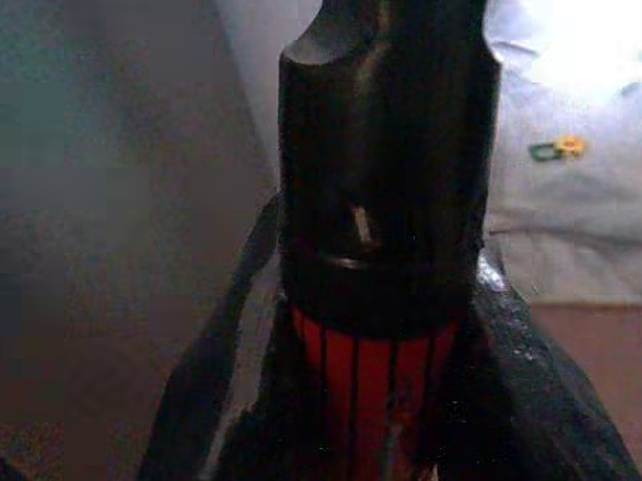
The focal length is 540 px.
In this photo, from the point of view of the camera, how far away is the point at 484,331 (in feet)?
0.212

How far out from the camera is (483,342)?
64 mm

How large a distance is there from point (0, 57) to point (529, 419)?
1.481ft

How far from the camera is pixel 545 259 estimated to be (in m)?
1.131

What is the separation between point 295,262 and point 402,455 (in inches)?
1.17

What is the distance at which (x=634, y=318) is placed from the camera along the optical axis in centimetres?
98.6

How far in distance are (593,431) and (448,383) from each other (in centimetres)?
1.7

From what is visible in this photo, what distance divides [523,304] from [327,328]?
2.5cm

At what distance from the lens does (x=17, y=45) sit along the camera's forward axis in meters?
0.411

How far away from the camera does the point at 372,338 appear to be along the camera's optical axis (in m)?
0.061

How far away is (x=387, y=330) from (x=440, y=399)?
0.015 metres

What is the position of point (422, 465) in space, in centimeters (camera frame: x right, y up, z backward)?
(1.4, -3.0, -7.3)

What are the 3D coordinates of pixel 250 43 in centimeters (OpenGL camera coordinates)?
(-10.7, 30.1, -82.4)

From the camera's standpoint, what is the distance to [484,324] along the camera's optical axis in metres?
0.065

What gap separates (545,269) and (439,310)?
1.144 metres

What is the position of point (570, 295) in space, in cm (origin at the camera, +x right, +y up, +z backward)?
(48.3, -10.6, -105.0)

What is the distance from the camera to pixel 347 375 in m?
0.064

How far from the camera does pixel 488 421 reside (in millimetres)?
60
